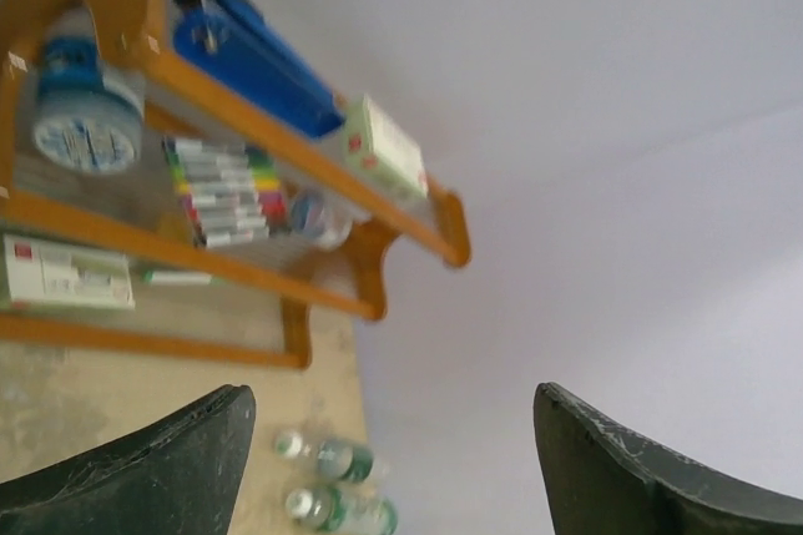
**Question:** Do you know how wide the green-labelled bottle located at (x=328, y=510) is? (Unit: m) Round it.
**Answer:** Looks like 0.06 m.

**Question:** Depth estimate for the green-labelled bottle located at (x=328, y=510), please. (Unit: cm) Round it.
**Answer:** The camera is 71 cm from the green-labelled bottle located at (x=328, y=510).

